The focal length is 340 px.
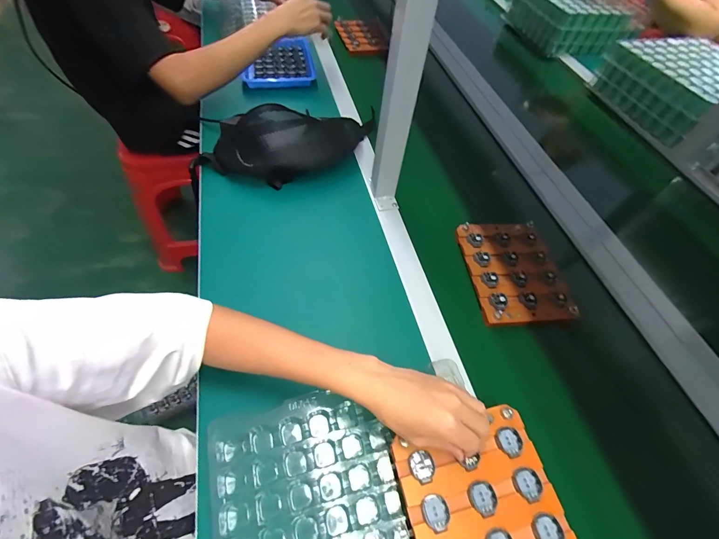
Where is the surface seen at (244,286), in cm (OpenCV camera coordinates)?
(-20.1, 3.0, 59.7)

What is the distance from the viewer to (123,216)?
140.9cm

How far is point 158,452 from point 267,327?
199 millimetres

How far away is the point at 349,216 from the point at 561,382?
536 millimetres

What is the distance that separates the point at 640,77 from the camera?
2.810 ft

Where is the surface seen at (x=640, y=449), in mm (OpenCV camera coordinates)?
(493, 316, 598)

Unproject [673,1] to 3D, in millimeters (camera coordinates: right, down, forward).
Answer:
(886, -756, 962)

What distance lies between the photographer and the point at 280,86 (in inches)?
32.11

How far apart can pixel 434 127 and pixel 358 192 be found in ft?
0.557

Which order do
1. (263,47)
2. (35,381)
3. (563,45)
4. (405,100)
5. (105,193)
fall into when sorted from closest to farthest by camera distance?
(35,381)
(405,100)
(263,47)
(563,45)
(105,193)

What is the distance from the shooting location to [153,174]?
1012mm

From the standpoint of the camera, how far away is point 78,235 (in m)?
1.516

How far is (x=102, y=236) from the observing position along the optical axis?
1481 millimetres

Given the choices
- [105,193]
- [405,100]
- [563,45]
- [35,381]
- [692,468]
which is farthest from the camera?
[105,193]

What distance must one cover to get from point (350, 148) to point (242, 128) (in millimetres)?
197

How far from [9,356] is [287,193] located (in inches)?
17.96

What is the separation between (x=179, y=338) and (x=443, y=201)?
477 mm

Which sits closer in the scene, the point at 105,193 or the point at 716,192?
the point at 716,192

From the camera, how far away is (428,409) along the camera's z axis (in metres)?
0.316

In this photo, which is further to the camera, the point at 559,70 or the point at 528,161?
the point at 559,70

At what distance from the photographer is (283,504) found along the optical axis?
355mm

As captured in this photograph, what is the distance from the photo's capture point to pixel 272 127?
643 millimetres
